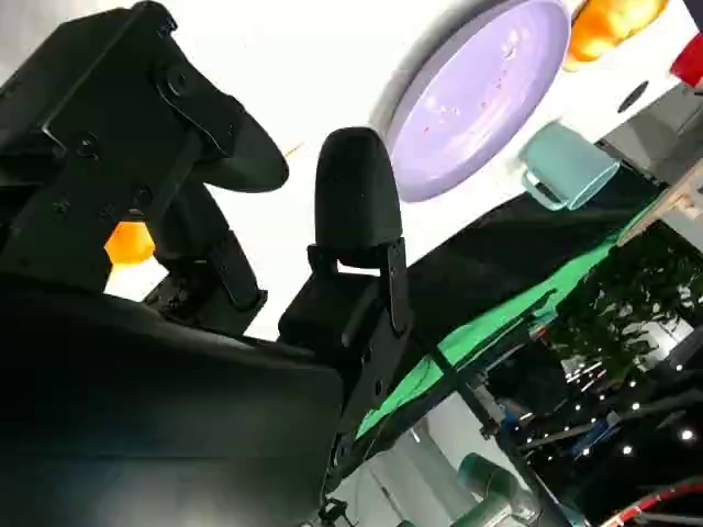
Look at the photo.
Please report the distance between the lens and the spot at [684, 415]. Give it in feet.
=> 15.3 ft
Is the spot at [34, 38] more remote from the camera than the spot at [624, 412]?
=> no
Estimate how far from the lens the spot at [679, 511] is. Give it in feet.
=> 15.1 ft
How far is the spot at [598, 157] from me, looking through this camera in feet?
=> 1.7 ft
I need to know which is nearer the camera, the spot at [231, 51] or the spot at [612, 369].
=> the spot at [231, 51]
